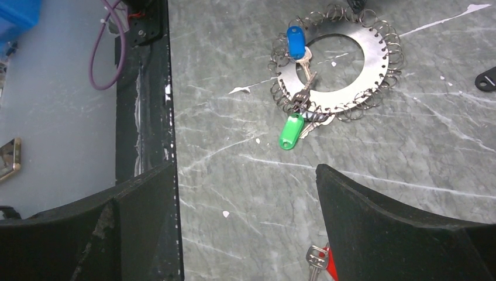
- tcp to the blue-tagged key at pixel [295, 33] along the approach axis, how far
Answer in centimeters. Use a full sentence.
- Depth-wise, along the approach, the blue-tagged key at pixel [295, 33] lies in front of the fingers by 25.2 cm.
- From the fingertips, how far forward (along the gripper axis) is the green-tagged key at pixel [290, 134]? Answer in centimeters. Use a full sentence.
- Measured along the approach axis, the fingertips are short of the green-tagged key at pixel [290, 134] by 13.3 cm.
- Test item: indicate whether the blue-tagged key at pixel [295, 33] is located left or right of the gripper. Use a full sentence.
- From the hand's current position, the blue-tagged key at pixel [295, 33] is to the right.
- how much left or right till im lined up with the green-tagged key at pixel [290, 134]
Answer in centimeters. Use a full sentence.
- The left/right displacement of the green-tagged key at pixel [290, 134] relative to the tool tip is 5.4 cm right.
